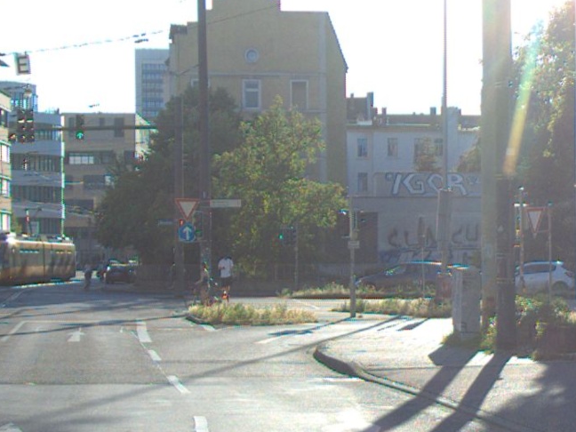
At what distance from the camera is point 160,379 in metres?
21.7

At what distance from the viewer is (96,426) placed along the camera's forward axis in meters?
15.3

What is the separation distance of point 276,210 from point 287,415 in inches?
2389

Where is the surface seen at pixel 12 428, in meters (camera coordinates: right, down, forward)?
(-2.76, 2.06, 14.97)

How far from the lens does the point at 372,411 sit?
16.6m

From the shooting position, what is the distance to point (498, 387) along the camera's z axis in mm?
18559

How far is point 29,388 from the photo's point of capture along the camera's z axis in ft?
66.4

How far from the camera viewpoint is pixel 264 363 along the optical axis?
25.1 meters

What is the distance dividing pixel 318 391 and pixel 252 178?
57.7 metres

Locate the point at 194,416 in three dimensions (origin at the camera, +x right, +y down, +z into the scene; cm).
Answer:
(-105, 216, 1645)

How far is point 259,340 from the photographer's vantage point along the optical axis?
106 feet

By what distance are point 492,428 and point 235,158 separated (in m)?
61.2

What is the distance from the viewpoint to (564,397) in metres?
16.5

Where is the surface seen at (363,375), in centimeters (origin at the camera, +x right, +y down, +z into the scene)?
(115, 236, 2221)

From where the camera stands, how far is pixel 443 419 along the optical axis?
15.7 meters

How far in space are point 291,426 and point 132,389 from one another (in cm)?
539
